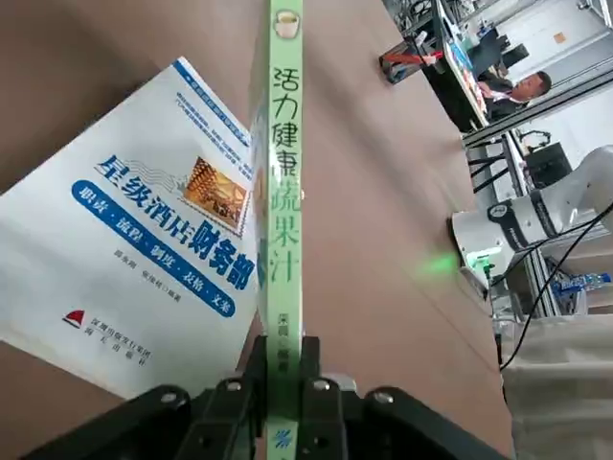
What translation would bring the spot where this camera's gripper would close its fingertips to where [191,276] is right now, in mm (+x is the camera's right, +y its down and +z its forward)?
(-72, -22, 100)

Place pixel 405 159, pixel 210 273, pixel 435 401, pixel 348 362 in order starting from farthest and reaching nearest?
pixel 405 159, pixel 435 401, pixel 348 362, pixel 210 273

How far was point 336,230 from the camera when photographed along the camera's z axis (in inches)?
20.07

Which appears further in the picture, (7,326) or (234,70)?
(234,70)

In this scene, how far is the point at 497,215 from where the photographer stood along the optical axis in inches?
33.67

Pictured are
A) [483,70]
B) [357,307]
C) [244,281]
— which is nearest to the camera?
[244,281]

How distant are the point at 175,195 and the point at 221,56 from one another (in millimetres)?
250

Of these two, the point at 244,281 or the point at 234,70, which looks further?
the point at 234,70

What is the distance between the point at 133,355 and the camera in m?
0.21

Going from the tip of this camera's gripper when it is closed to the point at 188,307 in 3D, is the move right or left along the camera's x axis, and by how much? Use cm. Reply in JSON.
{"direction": "left", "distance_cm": 7.1}

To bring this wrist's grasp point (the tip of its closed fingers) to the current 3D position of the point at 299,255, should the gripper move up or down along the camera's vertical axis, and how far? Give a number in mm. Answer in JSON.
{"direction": "up", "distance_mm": 44}

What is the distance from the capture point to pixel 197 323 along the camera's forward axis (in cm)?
24.8

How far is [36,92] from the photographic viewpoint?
0.26 meters

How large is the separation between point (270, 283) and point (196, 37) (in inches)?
15.25

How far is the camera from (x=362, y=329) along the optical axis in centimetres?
48.1

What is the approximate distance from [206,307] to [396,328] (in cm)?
36.6

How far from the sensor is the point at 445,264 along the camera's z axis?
816mm

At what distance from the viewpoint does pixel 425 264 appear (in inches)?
28.55

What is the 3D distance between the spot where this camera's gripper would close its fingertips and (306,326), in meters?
0.25

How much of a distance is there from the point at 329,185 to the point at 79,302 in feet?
1.26

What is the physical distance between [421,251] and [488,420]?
1.146 ft

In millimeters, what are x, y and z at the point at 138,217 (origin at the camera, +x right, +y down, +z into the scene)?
(-110, -12, 240)

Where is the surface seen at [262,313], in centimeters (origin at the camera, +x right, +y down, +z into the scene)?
(-1.9, 3.2, 15.3)

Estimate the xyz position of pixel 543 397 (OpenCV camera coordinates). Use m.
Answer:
(0.826, 0.569, 1.292)

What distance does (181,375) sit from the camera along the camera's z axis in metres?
0.23

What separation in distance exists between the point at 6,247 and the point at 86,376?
0.304ft

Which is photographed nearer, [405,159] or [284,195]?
[284,195]
